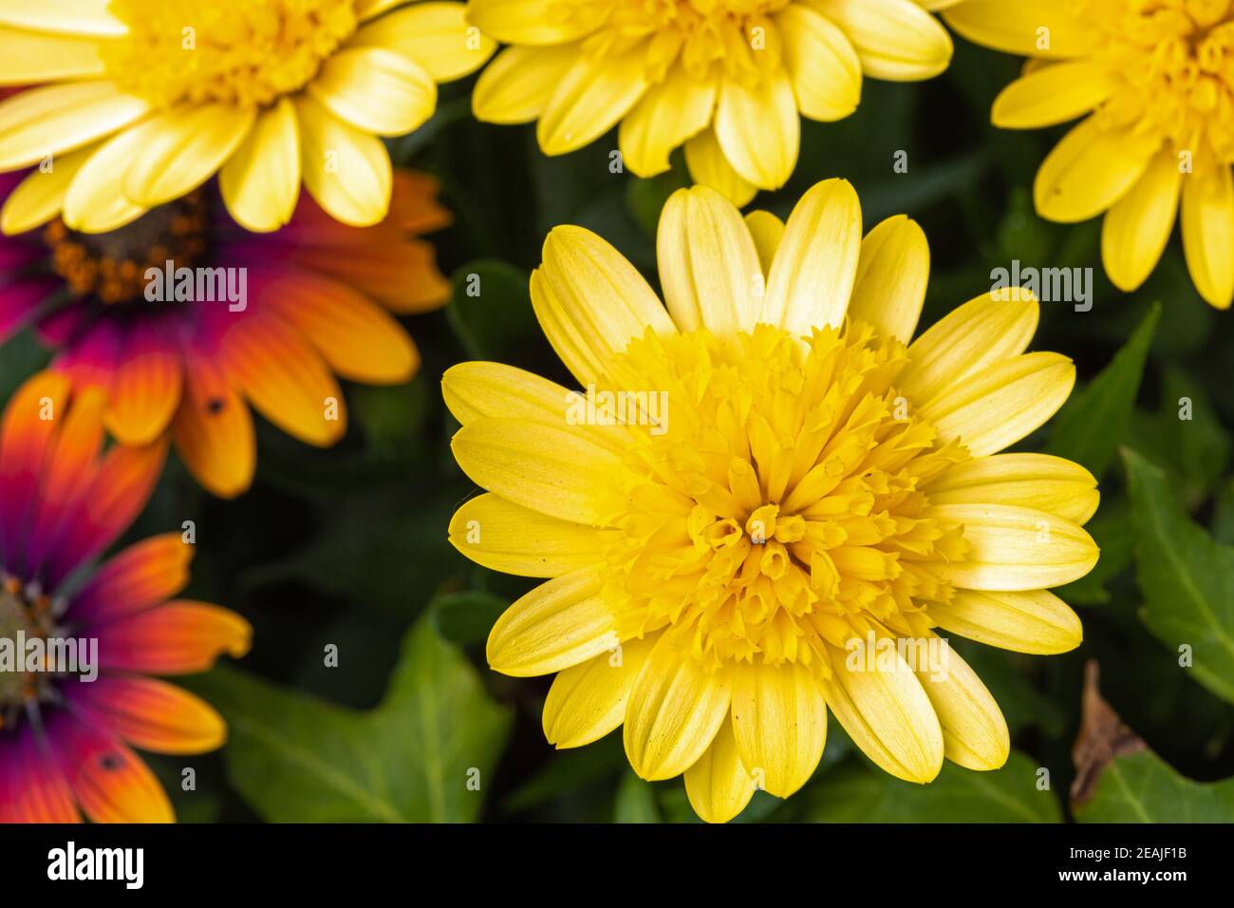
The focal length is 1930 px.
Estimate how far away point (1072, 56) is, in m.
0.169
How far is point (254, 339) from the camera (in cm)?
18.3
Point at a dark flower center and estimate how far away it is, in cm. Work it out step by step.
Position in the image: (131, 250)
Opposite edges: (56, 272), (209, 225)
Apparent size = √((209 - 56)² + (272 - 225)²) = 160 px
Physical size ≈ 1.6 cm
Depth = focal length × physical size / apparent size = 1930 × 1.6 / 160 = 19.3 cm
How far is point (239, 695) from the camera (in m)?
0.185
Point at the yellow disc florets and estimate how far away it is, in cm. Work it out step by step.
Position in the image: (776, 496)
Opposite edges: (630, 345), (920, 632)
Apparent size = √((920 - 630)² + (632 - 345)²) = 408 px
Physical size ≈ 3.2 cm
Depth = focal length × physical size / apparent size = 1930 × 3.2 / 408 = 15.1 cm
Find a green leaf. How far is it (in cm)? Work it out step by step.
Position in the image: (364, 745)
Opposite edges: (223, 752), (507, 732)
Apparent size = √((507 - 223)² + (752 - 732)²) = 285 px
Physical size ≈ 2.7 cm
Depth = focal length × physical size / apparent size = 1930 × 2.7 / 285 = 18.3 cm
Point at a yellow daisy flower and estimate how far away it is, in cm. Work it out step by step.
Position in the image: (769, 497)
Opposite edges: (448, 398), (1075, 615)
Apparent size = √((1075 - 448)² + (615 - 398)²) = 663 px
Physical size ≈ 5.2 cm
Depth = focal length × physical size / apparent size = 1930 × 5.2 / 663 = 15.1 cm
